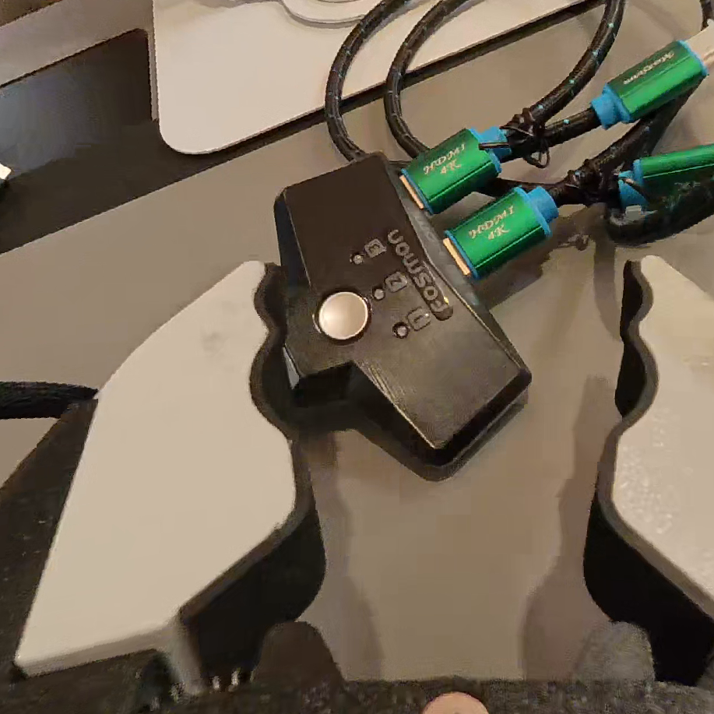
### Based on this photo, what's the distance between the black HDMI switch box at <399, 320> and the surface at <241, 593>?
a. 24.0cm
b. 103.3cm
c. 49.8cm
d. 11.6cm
d

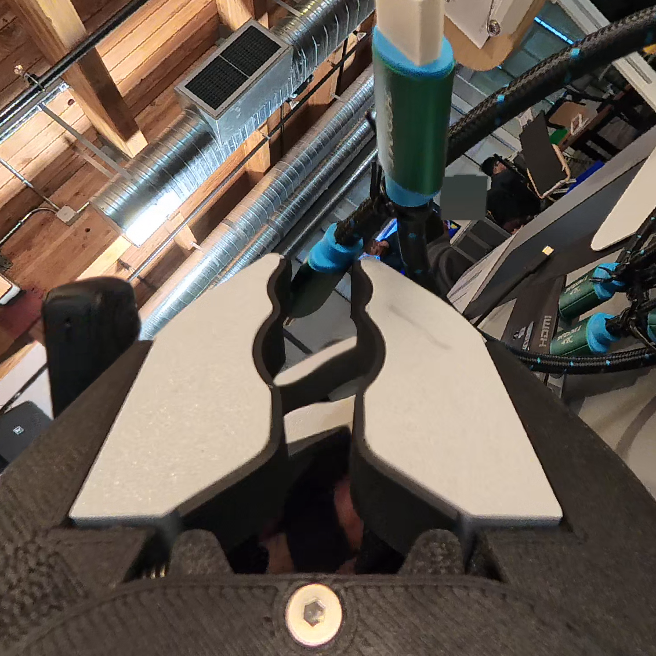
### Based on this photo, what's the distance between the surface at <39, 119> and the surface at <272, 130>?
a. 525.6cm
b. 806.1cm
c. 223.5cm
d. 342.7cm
c

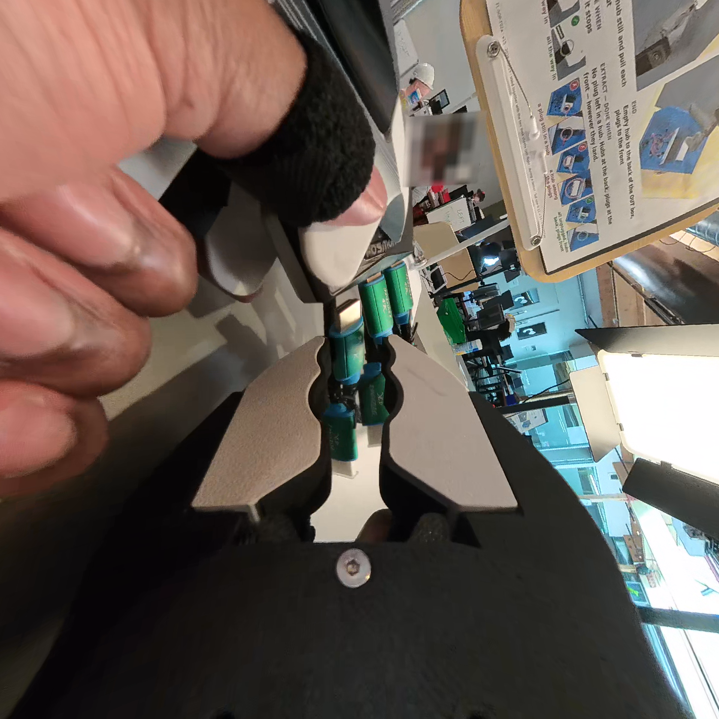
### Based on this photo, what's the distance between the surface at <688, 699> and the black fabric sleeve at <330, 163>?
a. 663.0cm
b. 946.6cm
a

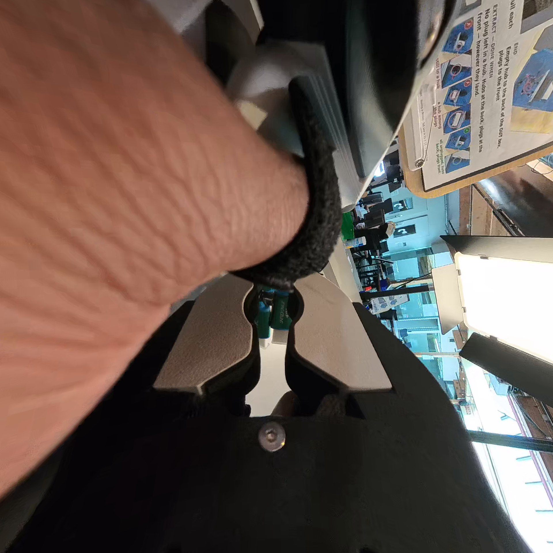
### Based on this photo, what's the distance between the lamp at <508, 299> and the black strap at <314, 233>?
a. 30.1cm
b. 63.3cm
b

